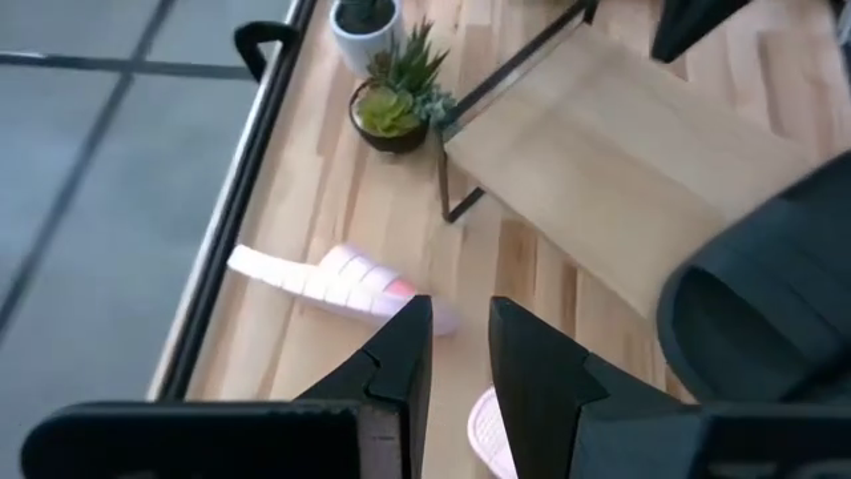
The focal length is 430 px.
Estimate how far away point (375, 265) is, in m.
0.406
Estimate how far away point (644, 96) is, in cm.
37.8
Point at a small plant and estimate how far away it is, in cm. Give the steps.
Location: (386, 105)
Edges: (357, 111), (414, 111)
Apparent size = 414 - 357 = 57 px
True size ≈ 6.7 cm
Depth = focal length * true size / apparent size = 430 * 6.7 / 57 = 50.5 cm
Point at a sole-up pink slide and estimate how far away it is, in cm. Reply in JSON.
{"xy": [355, 288], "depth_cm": 39.2}
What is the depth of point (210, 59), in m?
1.910
